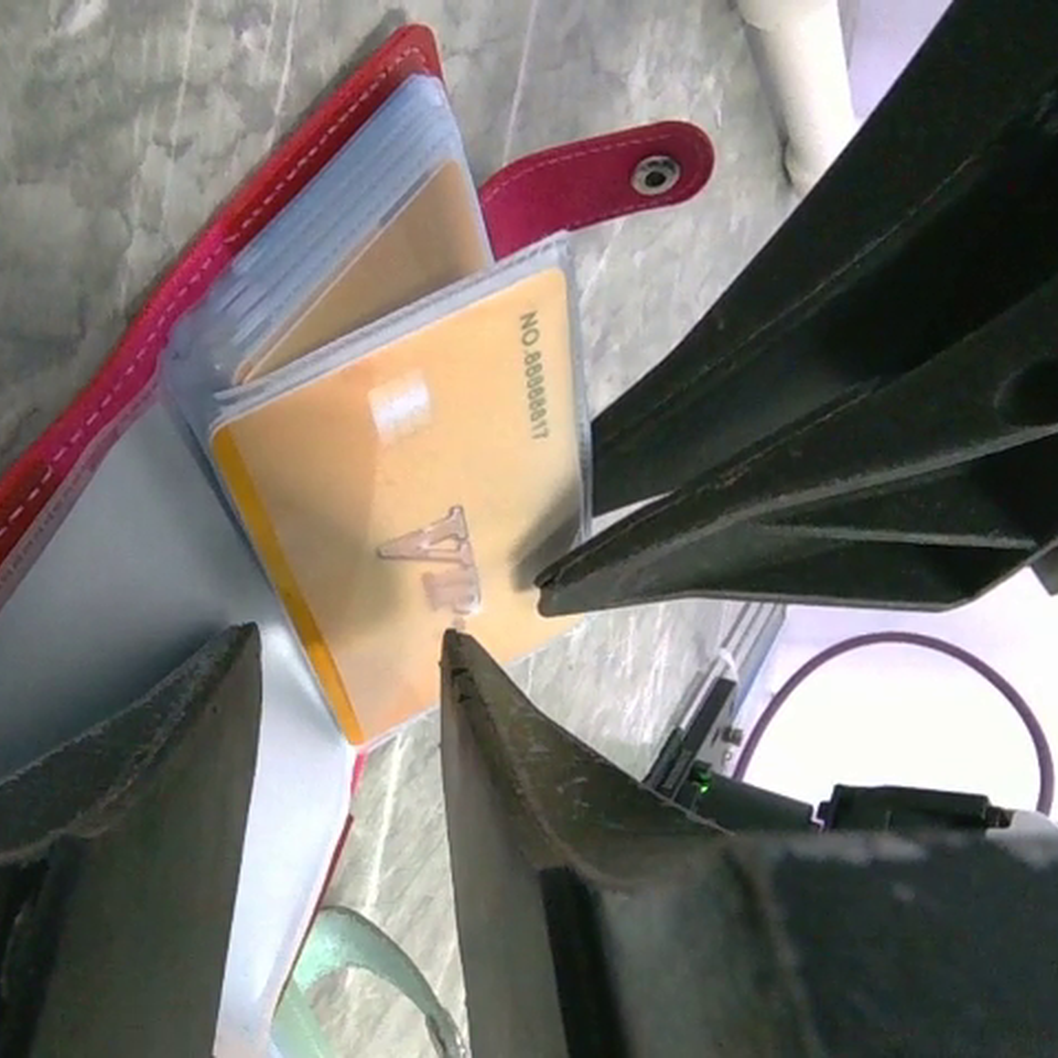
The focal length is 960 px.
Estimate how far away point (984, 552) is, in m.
0.166
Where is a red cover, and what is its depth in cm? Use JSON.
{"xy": [563, 188], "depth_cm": 18.2}
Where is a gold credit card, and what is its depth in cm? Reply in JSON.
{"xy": [426, 252], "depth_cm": 15.2}
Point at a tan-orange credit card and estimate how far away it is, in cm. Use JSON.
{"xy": [400, 450], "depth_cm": 14.1}
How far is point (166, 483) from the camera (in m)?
0.137
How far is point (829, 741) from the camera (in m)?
0.739
